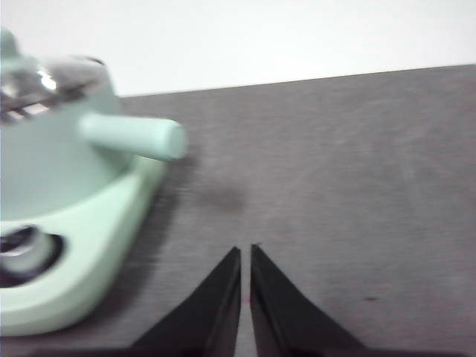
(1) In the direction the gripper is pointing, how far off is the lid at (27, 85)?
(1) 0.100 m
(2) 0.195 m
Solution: (2)
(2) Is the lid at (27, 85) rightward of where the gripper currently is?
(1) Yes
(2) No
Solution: (2)
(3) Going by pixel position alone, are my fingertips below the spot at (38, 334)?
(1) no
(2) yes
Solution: (1)
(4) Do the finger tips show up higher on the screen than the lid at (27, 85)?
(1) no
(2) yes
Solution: (1)
